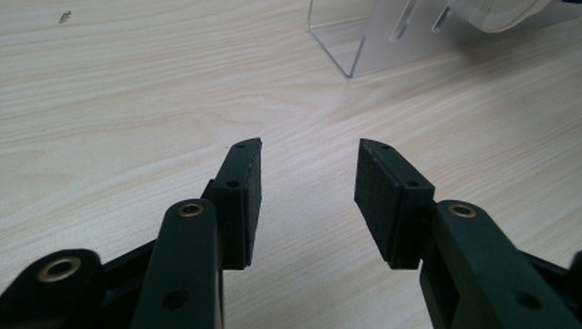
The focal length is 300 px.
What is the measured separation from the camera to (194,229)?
0.067 metres

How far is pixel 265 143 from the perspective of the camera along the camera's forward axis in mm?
179

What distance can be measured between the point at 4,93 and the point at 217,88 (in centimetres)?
12.4

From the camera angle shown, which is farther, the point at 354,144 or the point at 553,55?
the point at 553,55

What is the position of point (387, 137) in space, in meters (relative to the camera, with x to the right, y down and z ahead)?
(0.062, -0.017, 0.192)

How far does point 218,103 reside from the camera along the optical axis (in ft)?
0.627

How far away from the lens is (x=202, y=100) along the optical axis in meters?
0.191

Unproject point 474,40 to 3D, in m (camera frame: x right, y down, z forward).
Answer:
(0.156, -0.106, 0.252)

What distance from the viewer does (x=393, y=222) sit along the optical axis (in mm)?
82

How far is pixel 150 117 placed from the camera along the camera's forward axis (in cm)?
17.9

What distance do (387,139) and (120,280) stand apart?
0.166 metres

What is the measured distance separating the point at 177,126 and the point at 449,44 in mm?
218

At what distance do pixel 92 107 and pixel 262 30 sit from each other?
13.5 cm

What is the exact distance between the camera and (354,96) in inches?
8.24

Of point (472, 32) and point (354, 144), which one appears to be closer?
point (354, 144)

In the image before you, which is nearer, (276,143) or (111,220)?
(111,220)

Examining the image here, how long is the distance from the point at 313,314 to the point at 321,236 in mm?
36

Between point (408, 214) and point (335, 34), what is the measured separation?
0.203 m

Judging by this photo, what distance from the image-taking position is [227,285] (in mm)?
134

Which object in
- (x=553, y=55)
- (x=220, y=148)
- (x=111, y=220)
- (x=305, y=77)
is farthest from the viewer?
(x=553, y=55)

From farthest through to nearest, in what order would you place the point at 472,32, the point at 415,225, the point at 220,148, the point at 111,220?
1. the point at 472,32
2. the point at 220,148
3. the point at 111,220
4. the point at 415,225

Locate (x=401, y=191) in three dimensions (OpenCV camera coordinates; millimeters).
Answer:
(29, 7, 78)

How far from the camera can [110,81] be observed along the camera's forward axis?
0.627 ft
